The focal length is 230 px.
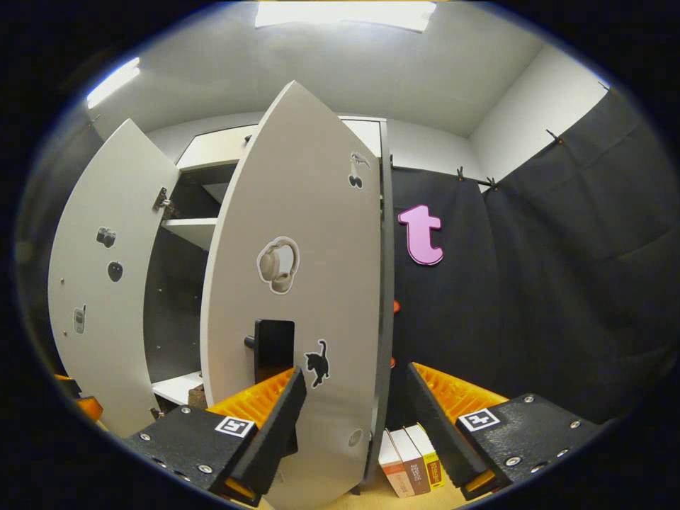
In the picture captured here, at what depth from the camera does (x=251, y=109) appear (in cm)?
141.4

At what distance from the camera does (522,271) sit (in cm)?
65.8

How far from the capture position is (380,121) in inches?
17.84

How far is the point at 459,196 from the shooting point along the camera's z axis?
0.918 metres

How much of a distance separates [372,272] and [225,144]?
1.553 feet

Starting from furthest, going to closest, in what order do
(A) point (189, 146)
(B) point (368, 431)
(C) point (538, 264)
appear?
(C) point (538, 264) → (A) point (189, 146) → (B) point (368, 431)

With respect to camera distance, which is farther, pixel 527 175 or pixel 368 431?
pixel 527 175

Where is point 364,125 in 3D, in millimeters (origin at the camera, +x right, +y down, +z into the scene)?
(52, -338, 440)

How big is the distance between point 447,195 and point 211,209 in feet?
3.136

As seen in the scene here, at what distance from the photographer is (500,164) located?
1197 mm

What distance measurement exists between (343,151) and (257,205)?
0.191 metres

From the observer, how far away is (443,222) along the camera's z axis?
88.2 centimetres

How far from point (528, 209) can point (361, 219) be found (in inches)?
32.13

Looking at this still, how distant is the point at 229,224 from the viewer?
160 mm

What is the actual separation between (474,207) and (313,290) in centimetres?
96.7

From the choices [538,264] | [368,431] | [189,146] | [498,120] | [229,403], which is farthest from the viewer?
[498,120]

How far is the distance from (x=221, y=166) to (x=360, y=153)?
318 mm

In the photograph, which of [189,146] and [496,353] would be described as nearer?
[189,146]

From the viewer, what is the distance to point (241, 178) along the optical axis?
0.171m

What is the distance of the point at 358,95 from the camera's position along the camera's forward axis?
136.0 centimetres

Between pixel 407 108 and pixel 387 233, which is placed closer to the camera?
pixel 387 233

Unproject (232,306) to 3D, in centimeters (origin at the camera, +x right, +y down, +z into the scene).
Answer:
(-8.1, 4.3, 15.2)

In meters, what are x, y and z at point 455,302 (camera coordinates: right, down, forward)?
(0.428, 0.198, 0.749)
